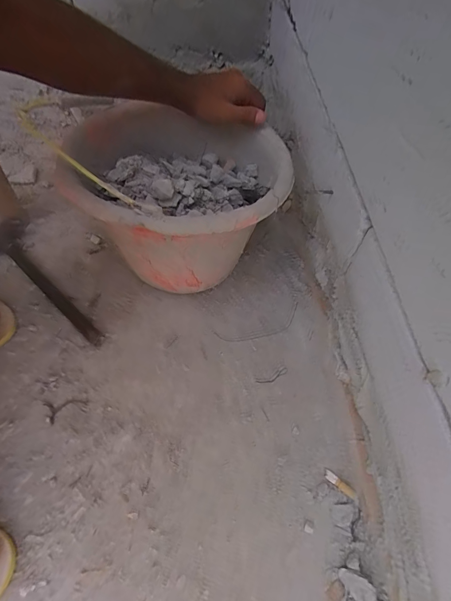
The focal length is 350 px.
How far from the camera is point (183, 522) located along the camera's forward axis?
1.379ft

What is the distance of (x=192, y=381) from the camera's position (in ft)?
1.661

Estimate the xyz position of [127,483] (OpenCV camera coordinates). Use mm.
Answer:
(-123, 229, 437)

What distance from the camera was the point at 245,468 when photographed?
1.484 ft

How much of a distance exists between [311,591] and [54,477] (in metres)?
0.332

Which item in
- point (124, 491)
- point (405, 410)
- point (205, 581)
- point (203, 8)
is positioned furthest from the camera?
point (203, 8)

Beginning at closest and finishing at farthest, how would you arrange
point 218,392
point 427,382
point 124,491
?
point 427,382 < point 124,491 < point 218,392

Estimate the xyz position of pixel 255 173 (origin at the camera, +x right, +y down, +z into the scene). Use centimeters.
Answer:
(4.5, -19.0, 52.2)

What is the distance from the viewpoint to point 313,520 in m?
0.420

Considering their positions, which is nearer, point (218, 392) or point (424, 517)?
point (424, 517)

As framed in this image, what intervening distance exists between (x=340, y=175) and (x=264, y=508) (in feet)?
1.395

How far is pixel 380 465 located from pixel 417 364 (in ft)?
0.494

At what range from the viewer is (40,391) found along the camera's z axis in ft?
1.619

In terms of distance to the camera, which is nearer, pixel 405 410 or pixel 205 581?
pixel 405 410

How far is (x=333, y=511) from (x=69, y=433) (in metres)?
0.350

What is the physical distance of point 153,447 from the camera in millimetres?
458

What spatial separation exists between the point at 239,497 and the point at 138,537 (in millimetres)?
127

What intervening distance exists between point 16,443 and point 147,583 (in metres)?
0.238

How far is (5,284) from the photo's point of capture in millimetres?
583

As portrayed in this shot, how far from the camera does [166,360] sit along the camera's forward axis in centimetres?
52.3

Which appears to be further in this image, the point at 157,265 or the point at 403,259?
the point at 157,265

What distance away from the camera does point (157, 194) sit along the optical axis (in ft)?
1.399

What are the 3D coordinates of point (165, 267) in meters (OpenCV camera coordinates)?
(-0.085, -0.046, 0.492)
